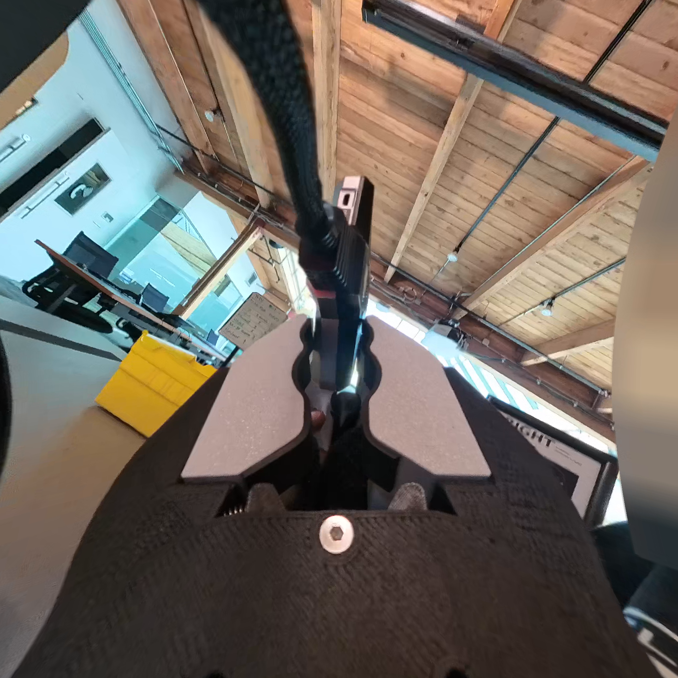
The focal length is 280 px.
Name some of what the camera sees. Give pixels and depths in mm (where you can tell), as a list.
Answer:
- yellow bin (147, 381): 375 mm
- thick braided cable (271, 91)
- black ribbed plug (335, 257): 87 mm
- thin black HDMI switch (361, 235)
- pale table (47, 477): 208 mm

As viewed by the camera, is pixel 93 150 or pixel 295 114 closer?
pixel 295 114

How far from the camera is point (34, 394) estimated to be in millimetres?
296

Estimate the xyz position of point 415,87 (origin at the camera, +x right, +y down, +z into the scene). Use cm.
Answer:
(63.5, -208.6, 236.2)

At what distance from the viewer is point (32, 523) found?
0.555 ft

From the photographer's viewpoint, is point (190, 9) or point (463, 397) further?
point (190, 9)

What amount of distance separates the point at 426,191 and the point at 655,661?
10.382 feet

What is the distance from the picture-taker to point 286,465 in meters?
0.069

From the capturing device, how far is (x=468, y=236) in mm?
3313

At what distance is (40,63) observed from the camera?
34.9cm

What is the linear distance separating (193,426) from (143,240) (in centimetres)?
618.2

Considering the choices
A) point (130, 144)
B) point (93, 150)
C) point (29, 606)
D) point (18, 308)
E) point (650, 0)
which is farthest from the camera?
point (130, 144)

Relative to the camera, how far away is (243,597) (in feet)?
0.139

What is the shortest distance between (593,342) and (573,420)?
167.8cm

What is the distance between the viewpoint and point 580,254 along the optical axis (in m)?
2.731

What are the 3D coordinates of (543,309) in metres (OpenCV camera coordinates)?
(2.379, -0.348, 3.313)

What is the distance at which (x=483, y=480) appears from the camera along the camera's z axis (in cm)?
6.2

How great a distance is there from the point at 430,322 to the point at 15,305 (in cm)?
451.2
